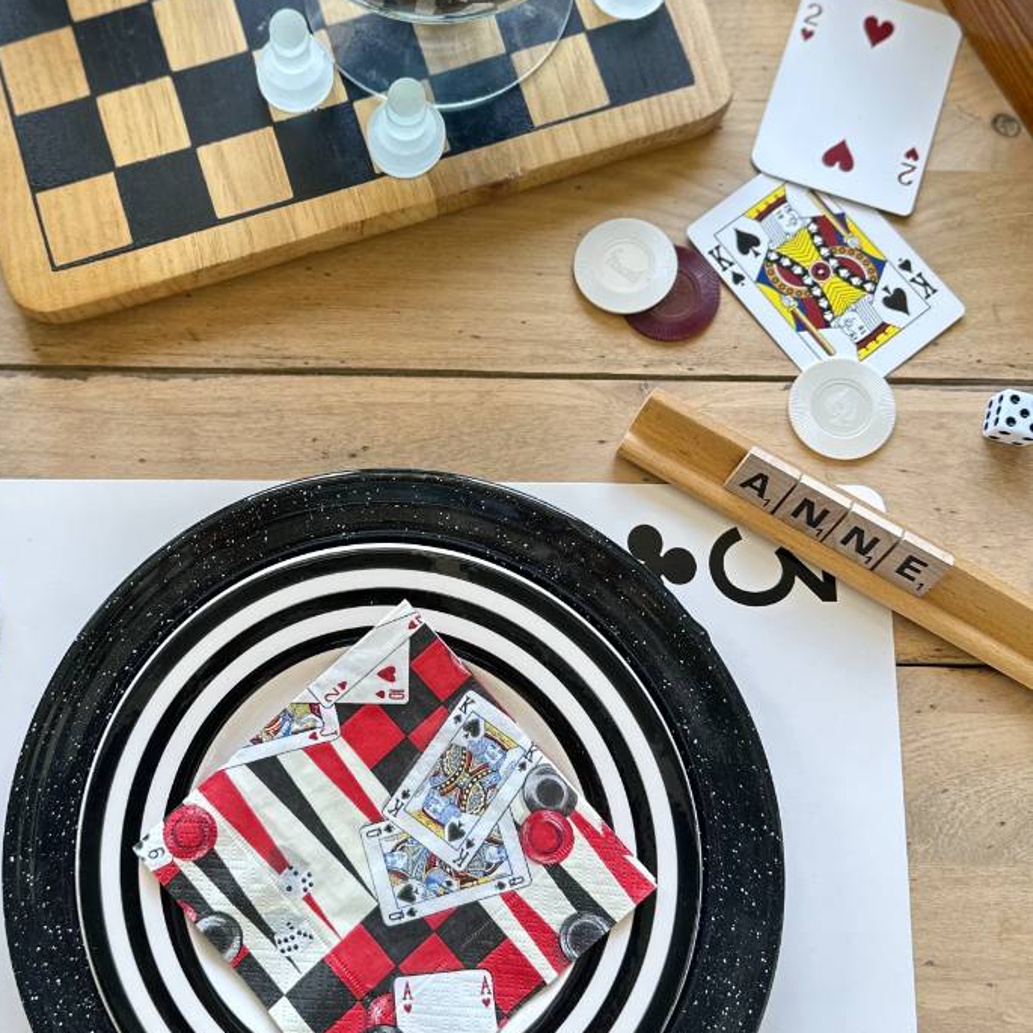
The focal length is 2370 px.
The distance from the playing card seen at 825,275 to the card-print napkin seen at 392,870 is 27.2 centimetres.
End to end, the playing card seen at 825,275 spans about 9.7 centimetres.
The playing card seen at 825,275 is approximately 5.9 centimetres in width.
